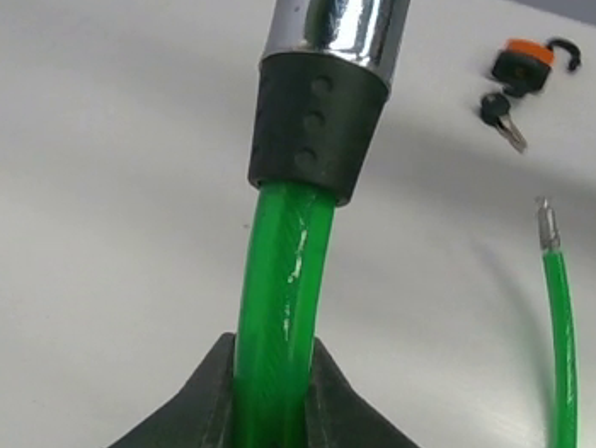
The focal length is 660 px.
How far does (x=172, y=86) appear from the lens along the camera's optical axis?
1.783ft

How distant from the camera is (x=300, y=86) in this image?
0.101 meters

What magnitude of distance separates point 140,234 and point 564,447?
0.294m

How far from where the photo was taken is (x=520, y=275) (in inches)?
17.55

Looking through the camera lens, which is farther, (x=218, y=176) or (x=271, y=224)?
(x=218, y=176)

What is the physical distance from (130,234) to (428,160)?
0.228 meters

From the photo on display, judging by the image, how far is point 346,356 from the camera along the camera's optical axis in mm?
397

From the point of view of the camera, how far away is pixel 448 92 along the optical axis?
0.562 meters

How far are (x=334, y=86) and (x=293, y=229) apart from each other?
2.2cm

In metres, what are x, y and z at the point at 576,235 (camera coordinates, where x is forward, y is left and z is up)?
(0.472, -0.197, -0.009)

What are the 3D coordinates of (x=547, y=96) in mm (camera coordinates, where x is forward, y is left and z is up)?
(568, -210, 107)

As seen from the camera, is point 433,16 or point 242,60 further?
point 433,16

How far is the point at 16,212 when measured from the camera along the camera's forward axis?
17.77 inches

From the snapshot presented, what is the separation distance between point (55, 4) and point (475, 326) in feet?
1.516

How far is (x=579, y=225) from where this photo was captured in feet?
1.569

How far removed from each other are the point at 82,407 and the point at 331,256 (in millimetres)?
184

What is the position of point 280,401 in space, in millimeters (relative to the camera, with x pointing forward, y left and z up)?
(102, 3, -28)

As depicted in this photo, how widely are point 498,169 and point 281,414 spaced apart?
0.441 metres

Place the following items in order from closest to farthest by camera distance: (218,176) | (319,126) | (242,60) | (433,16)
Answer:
(319,126) → (218,176) → (242,60) → (433,16)

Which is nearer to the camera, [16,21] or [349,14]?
[349,14]

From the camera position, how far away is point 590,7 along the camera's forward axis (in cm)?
68.3

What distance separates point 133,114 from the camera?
1.705 feet

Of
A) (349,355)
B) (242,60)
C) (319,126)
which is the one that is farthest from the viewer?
(242,60)
